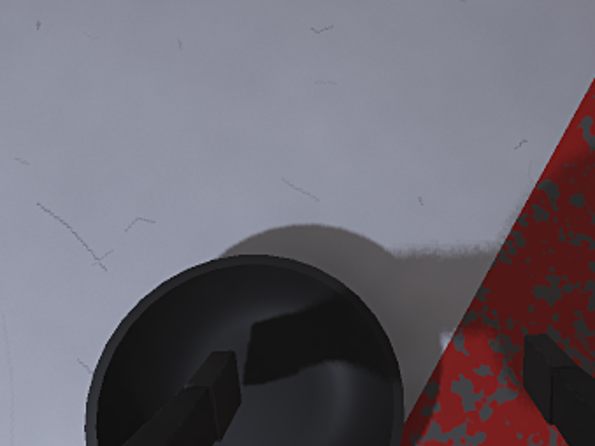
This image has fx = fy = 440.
From the viewpoint of this photo, the bowl near <290, 388> is 145 millimeters away.
The camera sees the spot at pixel <544, 443> at a depth of 133 millimeters.
Checking the spot at pixel <473, 262> against the spot at pixel <6, 150>, the farther from the camera turns out to be the spot at pixel <6, 150>.
In this image, the depth of the spot at pixel <553, 206> is roughly 151 millimeters.
The distance between the lens and the spot at pixel <344, 62> is 173 millimeters.
